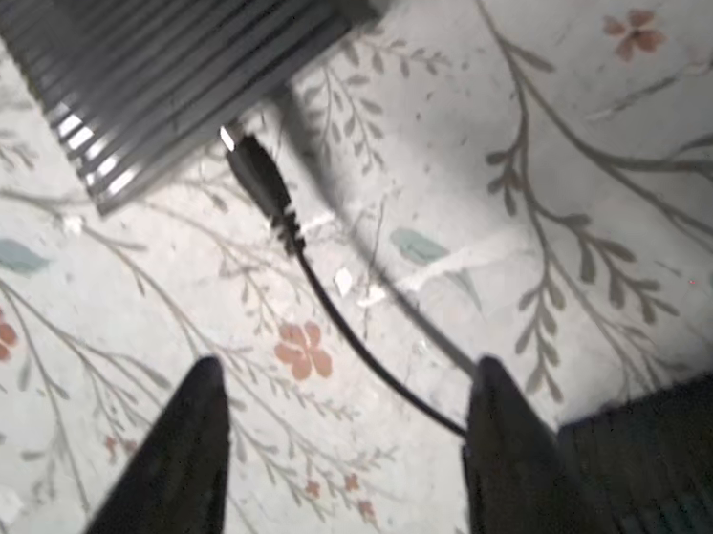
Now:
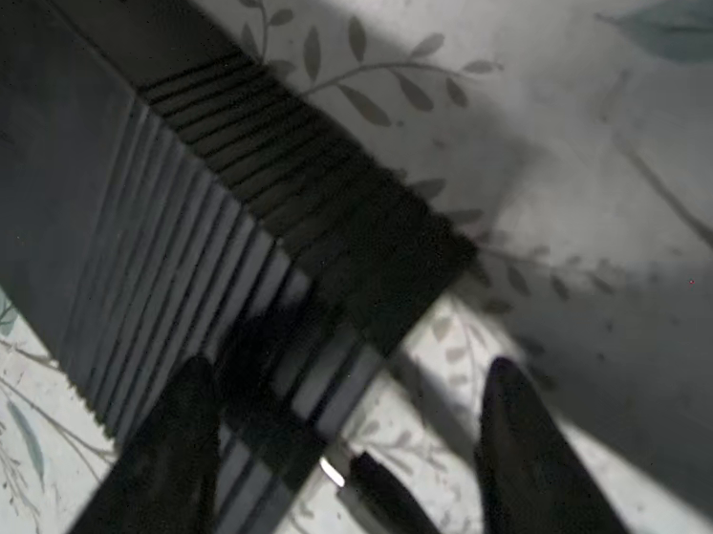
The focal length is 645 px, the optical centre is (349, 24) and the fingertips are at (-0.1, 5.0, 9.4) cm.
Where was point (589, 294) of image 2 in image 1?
[422, 74]
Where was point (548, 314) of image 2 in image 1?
[392, 85]
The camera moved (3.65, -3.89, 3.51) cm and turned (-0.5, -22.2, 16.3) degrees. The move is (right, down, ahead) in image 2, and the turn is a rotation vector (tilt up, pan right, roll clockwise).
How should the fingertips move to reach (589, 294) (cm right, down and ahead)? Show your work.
Same point in image 1: (422, 74)
Lens distortion: small
With the camera's turn undone = (422, 74) rotated by (0.5, 22.2, -16.3) degrees = (710, 10)
Disparity in y = 10 - 294 = -284 px
Pixels from centre = 10 - 24 = -14 px
Depth = (focal length * move down - pixels from centre * move ahead) / disparity = (645 * (-3.89) - (-14) * 3.51) / (-284) = (-2509.05 - (-49.14)) / (-284) = -2459.91 / (-284) = 8.7 cm
Right of the camera ~ 3.2 cm
Down from the camera ~ 3.4 cm
Offset = (right, down, depth) - fingertips = (3.2, 3.4, 8.7) - (-0.1, 5.0, 9.4) = (3.3, -1.6, -0.7) cm
Would closing now pinch that exact spot? no
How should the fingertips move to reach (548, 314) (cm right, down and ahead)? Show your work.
Same point in image 1: (392, 85)
Lens distortion: small
With the camera's turn undone = (392, 85) rotated by (0.5, 22.2, -16.3) degrees = (677, 31)
Disparity in y = 31 - 314 = -283 px
Pixels from centre = 31 - 24 = 7 px
Depth = (focal length * move down - pixels from centre * move ahead) / disparity = (645 * (-3.89) - 7 * 3.51) / (-283) = (-2509.05 - 24.57) / (-283) = -2533.62 / (-283) = 9.0 cm
Right of the camera ~ 2.8 cm
Down from the camera ~ 3.8 cm
Offset = (right, down, depth) - fingertips = (2.8, 3.8, 9.0) - (-0.1, 5.0, 9.4) = (2.9, -1.2, -0.4) cm
Would closing now pinch that exact spot? maybe
